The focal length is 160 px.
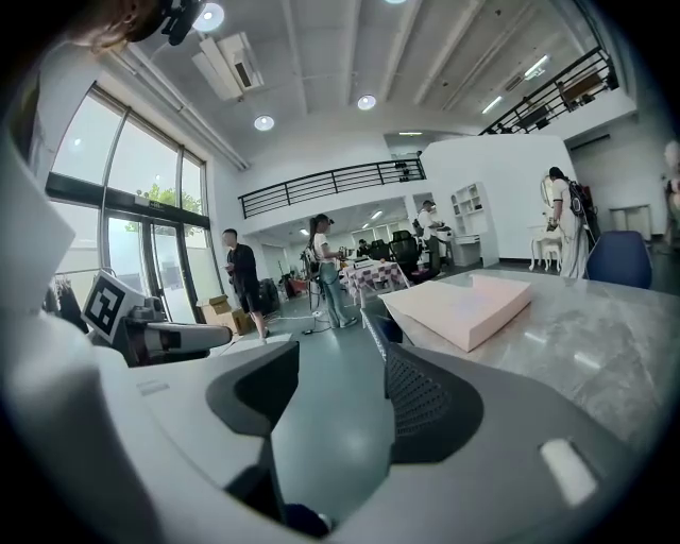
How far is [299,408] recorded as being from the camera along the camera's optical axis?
911mm

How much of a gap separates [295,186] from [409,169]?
3.863 meters

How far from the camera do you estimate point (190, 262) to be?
2643 mm

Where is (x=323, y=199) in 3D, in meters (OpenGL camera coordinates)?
(-0.504, 1.990, -4.538)

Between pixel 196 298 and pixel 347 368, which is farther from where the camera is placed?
pixel 196 298

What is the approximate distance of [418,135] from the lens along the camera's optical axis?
17.191ft

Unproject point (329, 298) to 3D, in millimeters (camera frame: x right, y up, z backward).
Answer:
(-148, -440, -2200)

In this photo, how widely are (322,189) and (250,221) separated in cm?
246.6

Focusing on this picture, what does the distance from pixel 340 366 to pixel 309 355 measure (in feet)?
1.446

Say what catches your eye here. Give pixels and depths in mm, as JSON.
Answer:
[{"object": "pink box", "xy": [463, 307], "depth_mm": 395}]

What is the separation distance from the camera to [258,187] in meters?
4.576

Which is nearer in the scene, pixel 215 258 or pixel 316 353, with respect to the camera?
pixel 316 353

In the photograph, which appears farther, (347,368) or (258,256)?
(258,256)

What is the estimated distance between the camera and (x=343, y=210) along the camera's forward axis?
16.426ft

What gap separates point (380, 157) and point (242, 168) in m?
4.680

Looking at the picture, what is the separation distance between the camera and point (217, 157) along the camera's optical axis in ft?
11.228

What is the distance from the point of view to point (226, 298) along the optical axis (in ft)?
9.792

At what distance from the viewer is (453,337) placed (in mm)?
301
